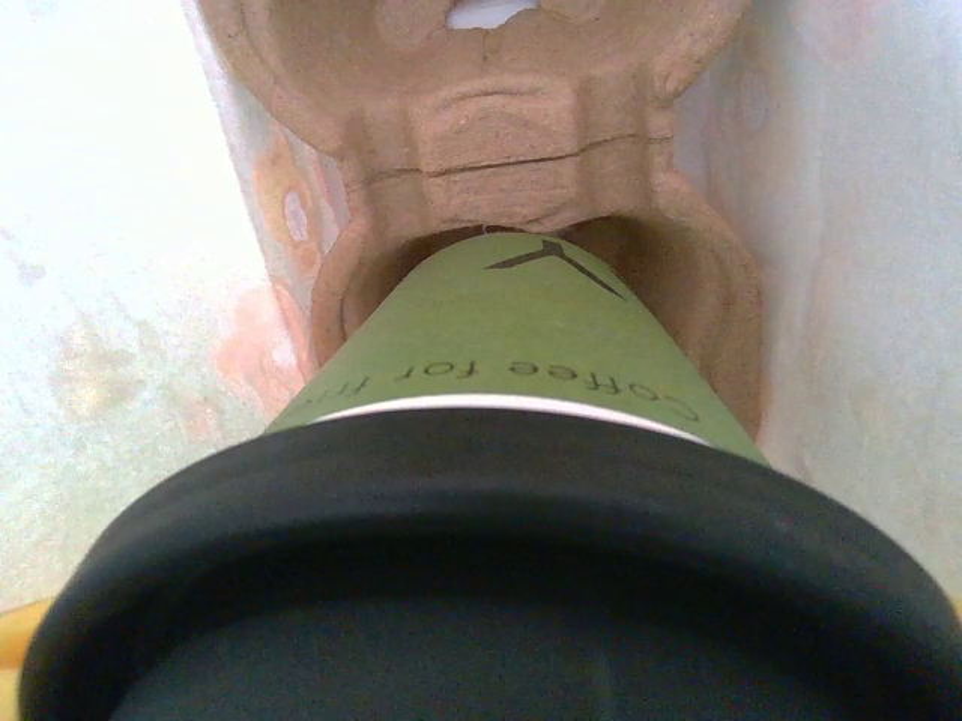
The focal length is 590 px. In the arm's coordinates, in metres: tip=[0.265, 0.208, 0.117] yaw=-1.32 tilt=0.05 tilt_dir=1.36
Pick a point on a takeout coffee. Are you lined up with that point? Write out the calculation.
Takeout coffee: at (511, 340)
Spot straight below the gripper: (496, 333)
Gap right in the image ≈ 0.004 m
Gap up in the image ≈ 0.034 m
Image right, in the arm's axes = (cos(yaw), sin(yaw)) = (cos(-1.32), sin(-1.32)) = (0.248, -0.969)
Image up, in the arm's axes = (-sin(yaw), cos(yaw)) = (0.969, 0.248)
Move = gap right · image right + gap up · image up = 0.004 · (0.248, -0.969) + 0.034 · (0.969, 0.248) = (0.034, 0.005) m
Goal = tip + move = (0.265, 0.208) + (0.034, 0.005) = (0.299, 0.213) m
Length of the move = √(0.034² + 0.005²) = 0.034 m
Lined up (within 0.02 m)? 0.034 ≥ 0.02, so no
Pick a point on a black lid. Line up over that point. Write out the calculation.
Black lid: at (496, 588)
Spot straight below the gripper: (496, 333)
Gap right in the image ≈ 0.003 m
Gap up in the image ≈ 0.026 m, ignoring height (the point only appears below the landing spot because of the viewpoint)
Image right, in the arm's axes = (cos(yaw), sin(yaw)) = (cos(-1.32), sin(-1.32)) = (0.248, -0.969)
Image up, in the arm's axes = (-sin(yaw), cos(yaw)) = (0.969, 0.248)
Move = gap right · image right + gap up · image up = 0.003 · (0.248, -0.969) + 0.026 · (0.969, 0.248) = (0.026, 0.004) m
Goal = tip + move = (0.265, 0.208) + (0.026, 0.004) = (0.291, 0.212) m
Length of the move = √(0.026² + 0.004²) = 0.026 m
Lined up before the move (within 0.02 m)? 0.026 ≥ 0.02, so no
